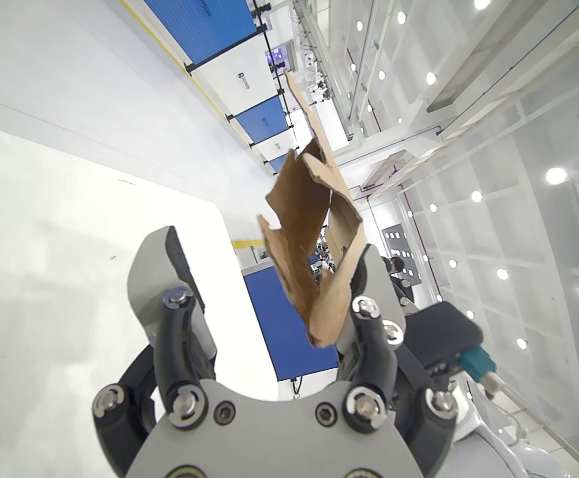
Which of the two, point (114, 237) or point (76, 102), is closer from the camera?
point (114, 237)

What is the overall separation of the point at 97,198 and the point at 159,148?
1.785 m

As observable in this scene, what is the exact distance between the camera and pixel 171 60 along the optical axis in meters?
2.623

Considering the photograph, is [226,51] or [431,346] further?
[226,51]

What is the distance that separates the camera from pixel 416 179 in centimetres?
718.8

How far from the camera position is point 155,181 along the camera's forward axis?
5.309 feet

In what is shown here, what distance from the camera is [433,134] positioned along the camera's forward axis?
5.350m

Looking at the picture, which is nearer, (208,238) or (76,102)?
(208,238)

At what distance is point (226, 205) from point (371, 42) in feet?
15.220

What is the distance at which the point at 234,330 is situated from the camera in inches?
22.14

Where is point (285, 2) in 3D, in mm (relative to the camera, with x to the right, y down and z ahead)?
(-66, -4745, 4691)

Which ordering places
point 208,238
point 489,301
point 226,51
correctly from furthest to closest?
point 489,301 → point 226,51 → point 208,238

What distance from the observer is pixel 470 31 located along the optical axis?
11.640 ft

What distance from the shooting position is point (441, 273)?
714.0 centimetres

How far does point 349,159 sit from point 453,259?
12.768ft

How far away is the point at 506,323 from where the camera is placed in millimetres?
5212

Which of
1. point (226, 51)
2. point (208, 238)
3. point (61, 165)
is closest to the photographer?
point (61, 165)

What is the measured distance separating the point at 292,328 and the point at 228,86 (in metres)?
3.798

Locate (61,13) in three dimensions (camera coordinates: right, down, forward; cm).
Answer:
(-133.3, -133.7, 119.9)

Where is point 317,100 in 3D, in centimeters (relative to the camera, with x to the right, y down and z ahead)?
(73.5, -364.8, 642.1)

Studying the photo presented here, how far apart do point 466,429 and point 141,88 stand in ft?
8.293

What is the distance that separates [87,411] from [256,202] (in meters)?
4.110

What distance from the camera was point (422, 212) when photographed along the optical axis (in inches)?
287.99
